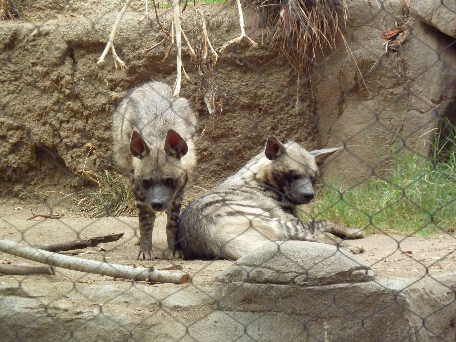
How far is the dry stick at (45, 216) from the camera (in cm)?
950.0
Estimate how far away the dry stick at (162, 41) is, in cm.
980.0
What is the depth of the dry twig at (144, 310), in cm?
665.0
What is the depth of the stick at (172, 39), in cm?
980.0
